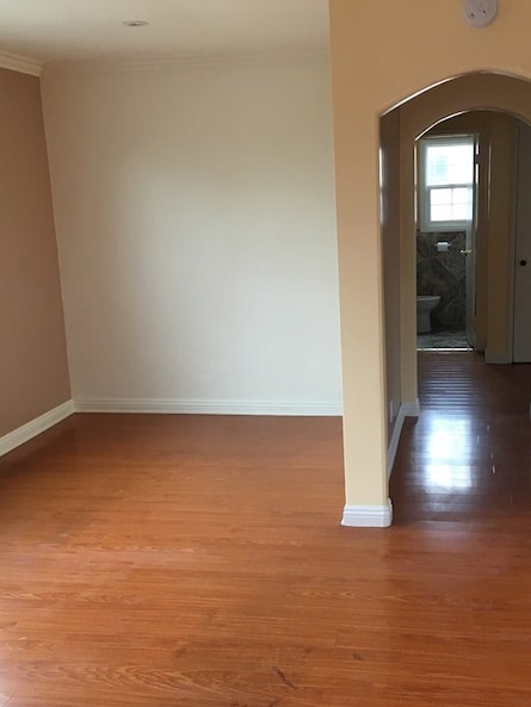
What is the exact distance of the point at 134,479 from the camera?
4.87 meters

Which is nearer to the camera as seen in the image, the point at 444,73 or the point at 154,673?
the point at 154,673

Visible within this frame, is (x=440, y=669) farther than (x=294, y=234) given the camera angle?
No

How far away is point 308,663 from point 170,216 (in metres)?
3.98

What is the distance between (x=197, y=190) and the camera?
236 inches

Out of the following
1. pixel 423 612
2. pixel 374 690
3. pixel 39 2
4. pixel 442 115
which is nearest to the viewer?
pixel 374 690

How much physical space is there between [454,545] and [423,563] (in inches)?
9.7

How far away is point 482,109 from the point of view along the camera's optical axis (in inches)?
215

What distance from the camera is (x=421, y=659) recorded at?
2.79 m

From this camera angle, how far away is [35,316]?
5915 millimetres

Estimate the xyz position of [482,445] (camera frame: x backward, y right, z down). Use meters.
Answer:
(-5.15, 1.41, 0.60)

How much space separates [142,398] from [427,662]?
158 inches

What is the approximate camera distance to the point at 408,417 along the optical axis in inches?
231

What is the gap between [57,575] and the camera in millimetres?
3657

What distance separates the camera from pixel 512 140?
7.30 meters

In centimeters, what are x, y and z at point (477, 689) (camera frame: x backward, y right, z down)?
(-259, 71, 112)

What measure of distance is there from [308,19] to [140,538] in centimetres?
298

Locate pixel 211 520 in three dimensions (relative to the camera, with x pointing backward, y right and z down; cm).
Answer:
(-417, -28, 87)

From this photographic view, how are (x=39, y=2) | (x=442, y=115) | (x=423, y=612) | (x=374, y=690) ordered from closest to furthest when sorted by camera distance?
(x=374, y=690) → (x=423, y=612) → (x=39, y=2) → (x=442, y=115)

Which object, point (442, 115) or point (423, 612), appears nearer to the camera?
point (423, 612)

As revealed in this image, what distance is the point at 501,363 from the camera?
7.62 m

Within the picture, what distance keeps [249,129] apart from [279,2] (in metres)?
1.67

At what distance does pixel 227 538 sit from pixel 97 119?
351 centimetres
